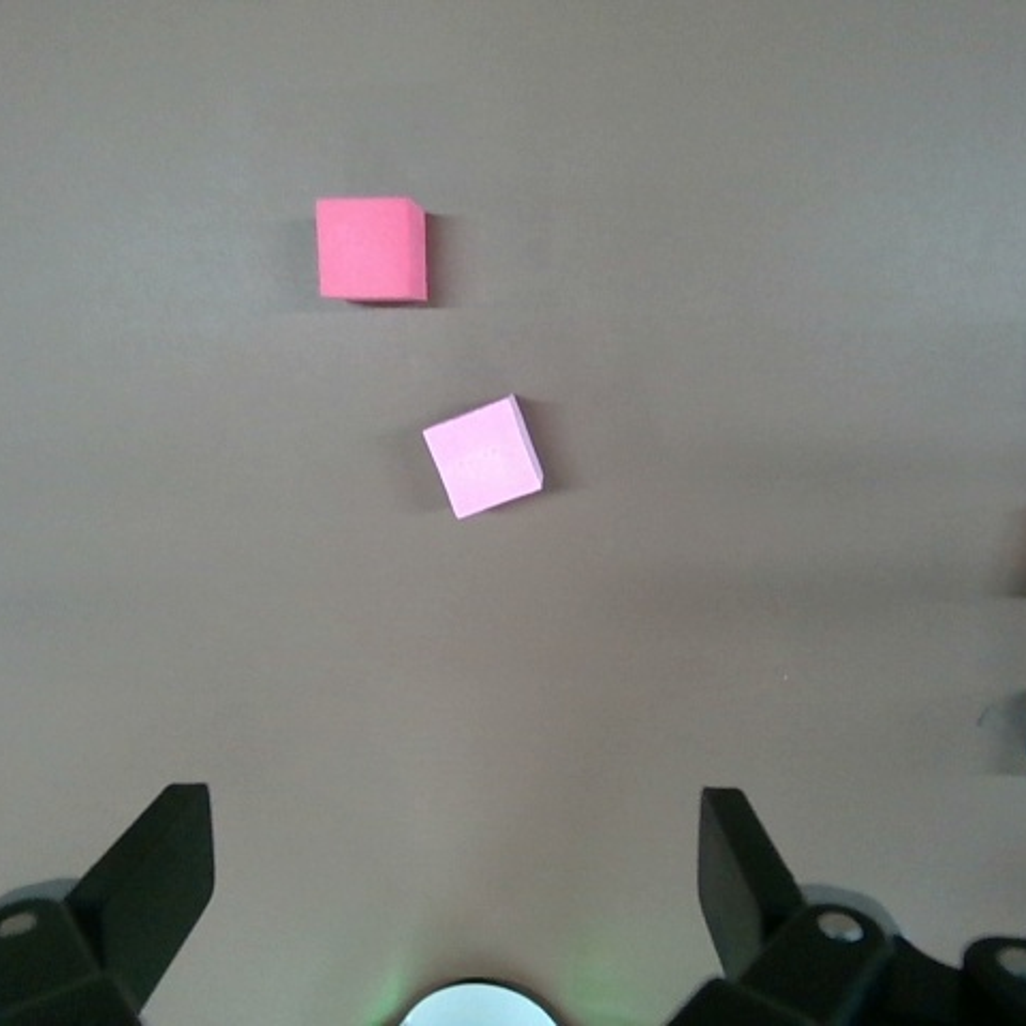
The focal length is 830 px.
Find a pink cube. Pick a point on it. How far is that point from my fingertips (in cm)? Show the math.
Where the fingertips would meet: pixel (454, 835), depth ≈ 16.4 cm
Pink cube: pixel (484, 454), depth ≈ 54.0 cm
Ahead = object depth − fingertip depth = 54.0 − 16.4 = 37.6 cm
Right of the fingertips ≈ -0.4 cm
Down from the fingertips ≈ -10.6 cm
Total distance = √(ahead² + right² + down²) = √(37.6² + (-0.4)² + (-10.6)²) = 39.1 cm
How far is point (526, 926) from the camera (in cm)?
68.1
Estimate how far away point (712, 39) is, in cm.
53.5
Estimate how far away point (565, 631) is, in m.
0.62
